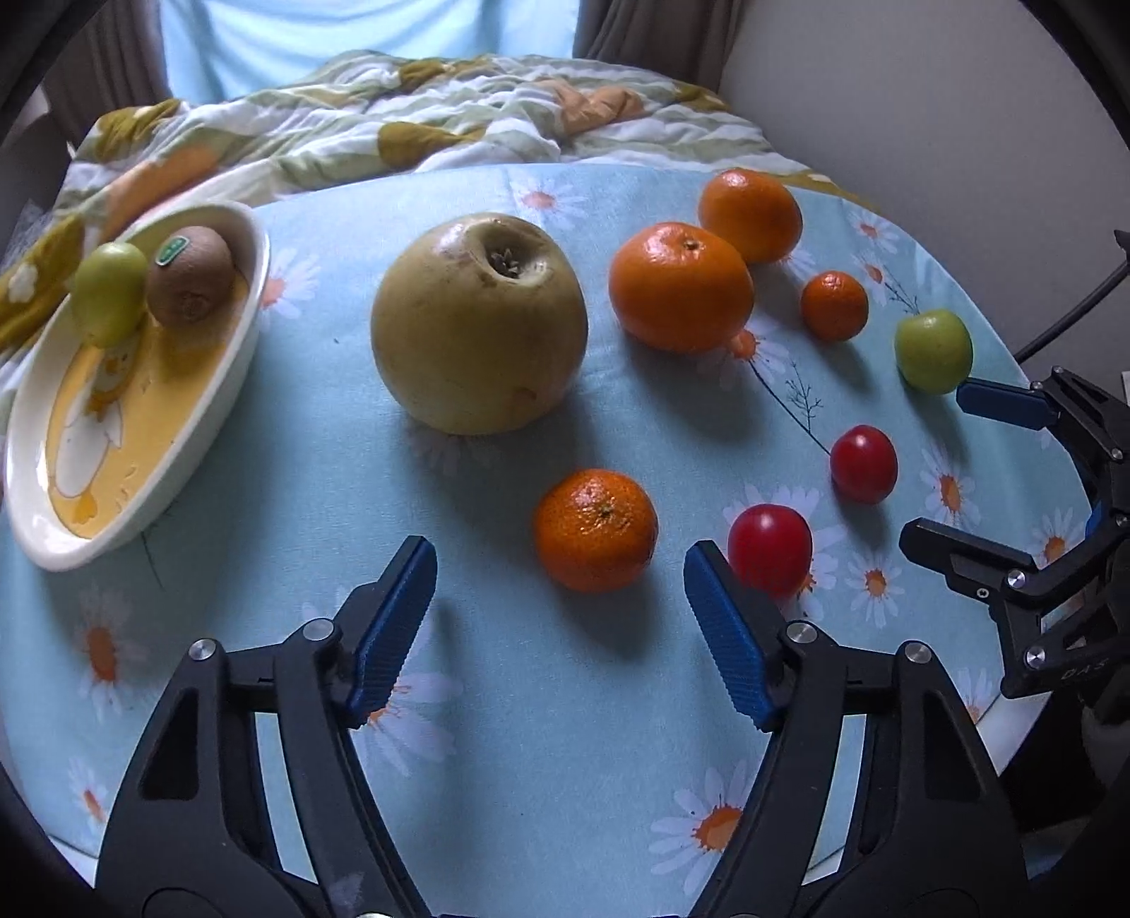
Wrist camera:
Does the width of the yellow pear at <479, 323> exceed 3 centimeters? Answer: yes
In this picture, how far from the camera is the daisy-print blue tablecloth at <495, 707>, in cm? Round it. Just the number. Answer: 11
